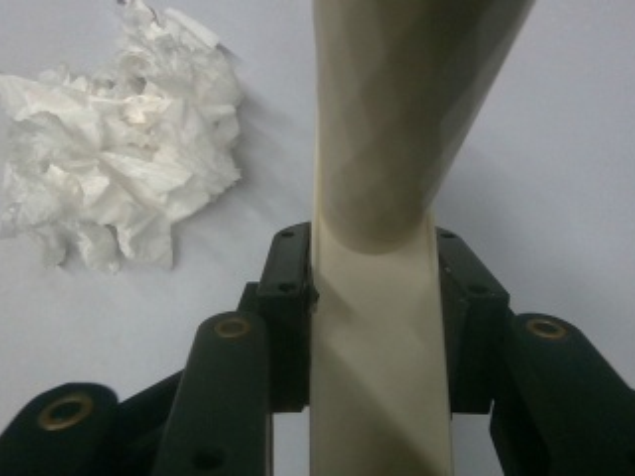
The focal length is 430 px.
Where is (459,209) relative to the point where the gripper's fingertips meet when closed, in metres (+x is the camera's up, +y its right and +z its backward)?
(0.019, 0.052, -0.076)

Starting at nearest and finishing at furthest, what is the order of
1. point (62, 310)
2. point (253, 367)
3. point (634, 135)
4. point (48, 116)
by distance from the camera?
point (253, 367) → point (48, 116) → point (62, 310) → point (634, 135)

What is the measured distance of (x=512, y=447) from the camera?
0.210 feet

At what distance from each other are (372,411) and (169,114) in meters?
0.132

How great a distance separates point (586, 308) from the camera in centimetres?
17.0

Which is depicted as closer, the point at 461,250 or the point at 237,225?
the point at 461,250

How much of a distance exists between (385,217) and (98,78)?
0.655ft

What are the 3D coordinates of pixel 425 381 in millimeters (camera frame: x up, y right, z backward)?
(-26, 20, -78)

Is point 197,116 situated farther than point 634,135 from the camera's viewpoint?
No

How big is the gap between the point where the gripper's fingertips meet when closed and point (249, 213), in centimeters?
9.0

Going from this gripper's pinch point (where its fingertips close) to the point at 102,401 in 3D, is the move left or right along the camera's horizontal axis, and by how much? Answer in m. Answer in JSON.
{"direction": "left", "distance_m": 0.040}

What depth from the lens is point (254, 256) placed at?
0.602ft

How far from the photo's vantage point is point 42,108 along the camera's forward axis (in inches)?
6.66

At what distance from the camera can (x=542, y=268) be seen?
0.581ft

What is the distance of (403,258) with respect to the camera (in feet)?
0.289

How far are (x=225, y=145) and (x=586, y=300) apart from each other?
0.159 meters

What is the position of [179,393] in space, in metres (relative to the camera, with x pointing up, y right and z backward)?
(-0.021, -0.019, -0.059)

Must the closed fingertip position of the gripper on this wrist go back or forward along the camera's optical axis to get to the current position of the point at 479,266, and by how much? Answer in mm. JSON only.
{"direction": "back", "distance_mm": 26}

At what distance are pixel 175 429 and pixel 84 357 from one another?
0.141 metres

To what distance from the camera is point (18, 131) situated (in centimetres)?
15.3

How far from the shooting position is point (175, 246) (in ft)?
0.612

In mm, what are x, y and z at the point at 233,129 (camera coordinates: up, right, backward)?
(46, -35, -182)

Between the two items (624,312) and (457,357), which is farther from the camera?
(624,312)

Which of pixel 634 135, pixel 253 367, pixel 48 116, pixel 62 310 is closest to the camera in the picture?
pixel 253 367

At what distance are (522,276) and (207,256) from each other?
0.432ft

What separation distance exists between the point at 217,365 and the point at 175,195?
0.398 ft

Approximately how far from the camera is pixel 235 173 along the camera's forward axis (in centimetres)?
18.0
